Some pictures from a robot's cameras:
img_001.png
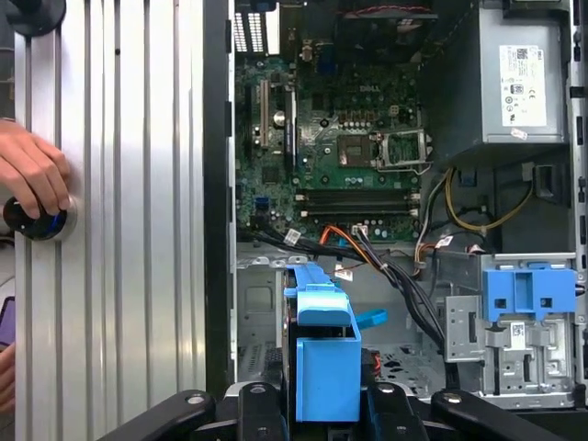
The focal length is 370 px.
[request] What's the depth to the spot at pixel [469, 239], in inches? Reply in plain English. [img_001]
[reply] About 18.1 inches.
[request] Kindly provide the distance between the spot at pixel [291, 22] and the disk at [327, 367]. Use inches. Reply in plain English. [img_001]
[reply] About 15.5 inches apart.
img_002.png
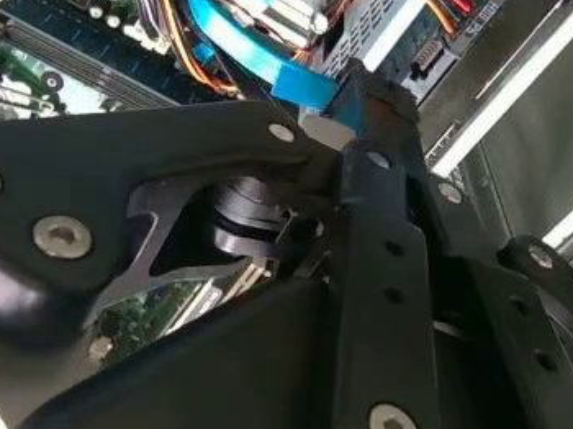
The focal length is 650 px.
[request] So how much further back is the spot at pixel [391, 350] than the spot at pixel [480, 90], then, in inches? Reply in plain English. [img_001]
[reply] Something like 5.5 inches.
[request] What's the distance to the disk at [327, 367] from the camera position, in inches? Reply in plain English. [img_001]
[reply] 4.4 inches.
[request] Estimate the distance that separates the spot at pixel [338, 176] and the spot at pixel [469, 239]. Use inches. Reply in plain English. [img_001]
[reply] Roughly 7.2 inches in a straight line.
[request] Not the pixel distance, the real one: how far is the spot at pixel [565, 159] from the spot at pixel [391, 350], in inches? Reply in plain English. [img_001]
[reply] They're about 11.7 inches apart.
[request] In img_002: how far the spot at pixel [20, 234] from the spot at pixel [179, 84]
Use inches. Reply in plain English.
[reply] Somewhere around 10.5 inches.
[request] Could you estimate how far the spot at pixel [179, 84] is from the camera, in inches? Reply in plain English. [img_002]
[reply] The camera is 12.9 inches from the spot at pixel [179, 84].
